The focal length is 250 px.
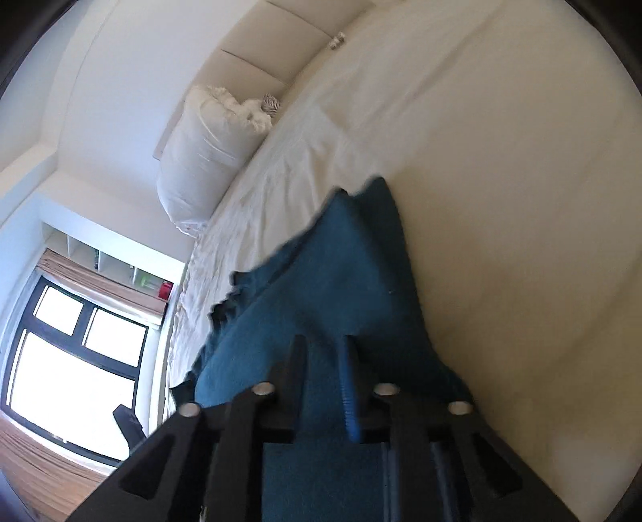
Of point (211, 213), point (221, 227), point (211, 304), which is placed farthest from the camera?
point (211, 213)

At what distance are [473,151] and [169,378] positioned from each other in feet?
2.926

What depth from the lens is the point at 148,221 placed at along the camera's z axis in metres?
1.709

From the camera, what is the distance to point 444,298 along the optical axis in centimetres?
11.3

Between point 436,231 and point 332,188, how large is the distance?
0.491ft

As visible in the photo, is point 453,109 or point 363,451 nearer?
point 363,451

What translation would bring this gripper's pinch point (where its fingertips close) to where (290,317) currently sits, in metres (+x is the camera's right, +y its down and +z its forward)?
(-0.025, -0.007, 0.055)

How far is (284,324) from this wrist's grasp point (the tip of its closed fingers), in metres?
0.064

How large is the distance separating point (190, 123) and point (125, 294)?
6.233 feet

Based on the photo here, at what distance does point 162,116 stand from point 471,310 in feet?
6.818

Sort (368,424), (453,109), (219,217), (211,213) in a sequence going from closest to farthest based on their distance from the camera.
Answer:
(368,424) → (453,109) → (219,217) → (211,213)

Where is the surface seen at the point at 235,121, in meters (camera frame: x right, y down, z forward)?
(-0.360, -0.658, 0.836)

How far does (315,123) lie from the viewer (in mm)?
419

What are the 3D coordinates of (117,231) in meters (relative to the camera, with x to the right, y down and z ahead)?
(-1.672, -0.394, 1.479)

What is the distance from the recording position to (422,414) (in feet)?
0.201

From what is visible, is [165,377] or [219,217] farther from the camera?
[165,377]

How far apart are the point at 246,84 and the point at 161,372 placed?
6.243ft

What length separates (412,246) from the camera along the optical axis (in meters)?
0.141

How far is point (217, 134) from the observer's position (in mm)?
825

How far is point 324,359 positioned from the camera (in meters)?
0.147

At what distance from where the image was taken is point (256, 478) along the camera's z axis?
0.043 m

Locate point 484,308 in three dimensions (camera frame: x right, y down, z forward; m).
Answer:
(0.074, 0.013, 0.094)

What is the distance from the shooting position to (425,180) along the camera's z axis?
0.150 metres

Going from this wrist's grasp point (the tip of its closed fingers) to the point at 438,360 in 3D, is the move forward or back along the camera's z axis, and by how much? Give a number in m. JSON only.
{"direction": "back", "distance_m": 0.030}

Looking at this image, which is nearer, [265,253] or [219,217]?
[265,253]

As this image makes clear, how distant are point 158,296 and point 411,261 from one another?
8.560 feet

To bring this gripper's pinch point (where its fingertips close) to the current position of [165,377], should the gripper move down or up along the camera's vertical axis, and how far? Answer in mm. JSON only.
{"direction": "down", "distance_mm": 551}
